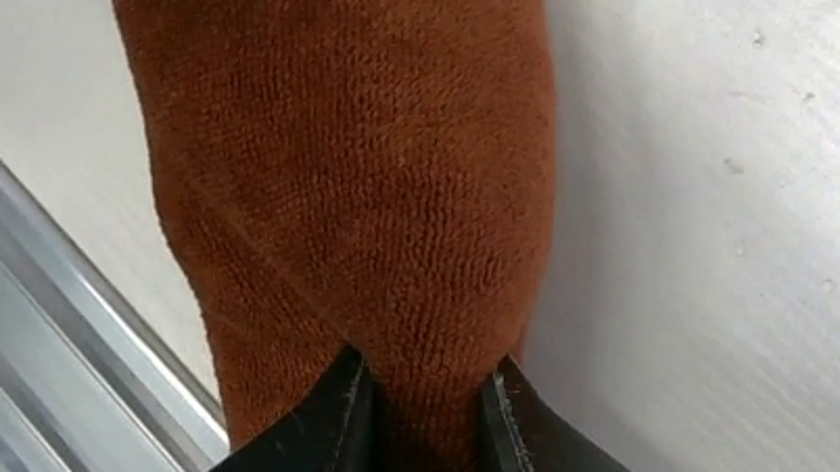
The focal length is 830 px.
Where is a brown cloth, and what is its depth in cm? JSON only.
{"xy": [333, 17], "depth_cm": 12.6}
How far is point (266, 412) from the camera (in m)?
0.136
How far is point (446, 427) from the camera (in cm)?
12.3
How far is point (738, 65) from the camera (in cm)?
15.3
